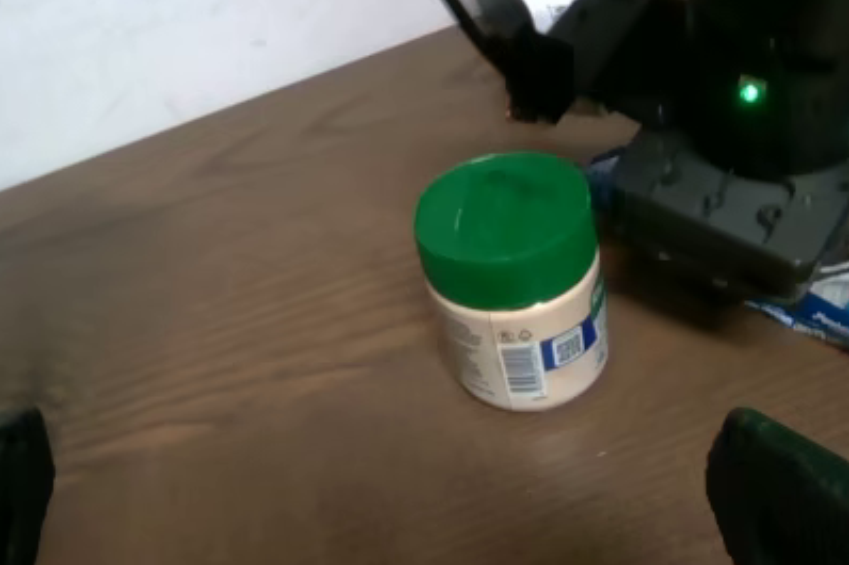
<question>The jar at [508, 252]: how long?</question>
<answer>10.0 cm.</answer>
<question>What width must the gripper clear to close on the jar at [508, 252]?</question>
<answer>6.0 cm.</answer>
